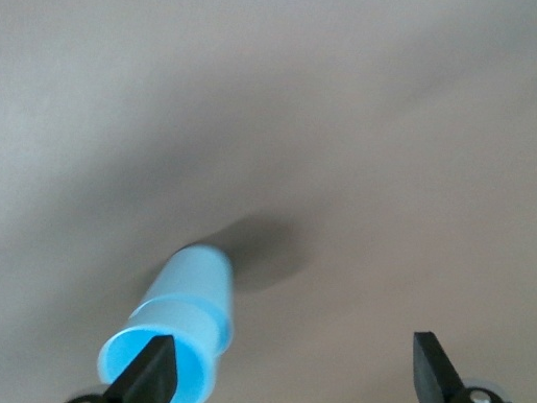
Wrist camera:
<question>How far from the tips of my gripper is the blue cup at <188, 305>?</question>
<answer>Approximately 125 millimeters.</answer>
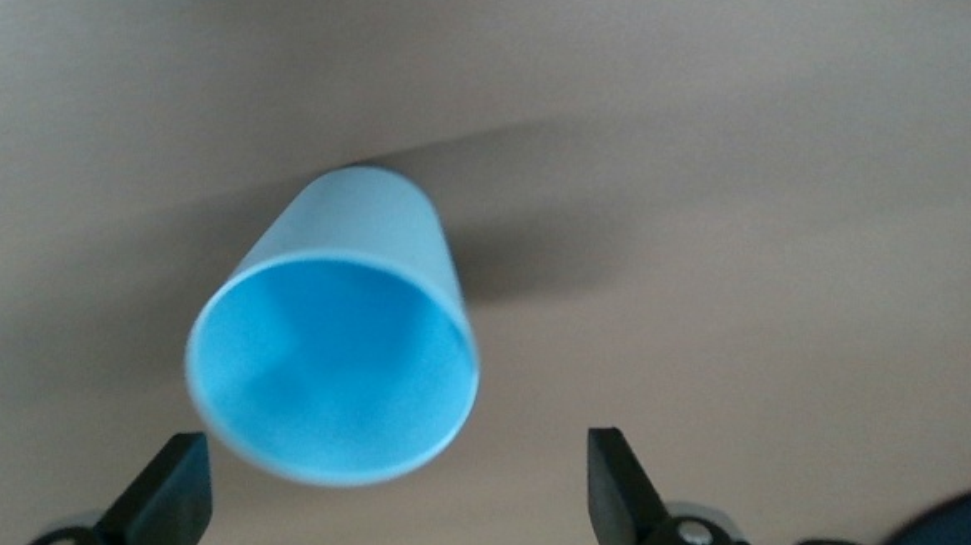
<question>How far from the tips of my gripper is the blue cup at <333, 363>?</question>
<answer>Approximately 56 millimeters.</answer>
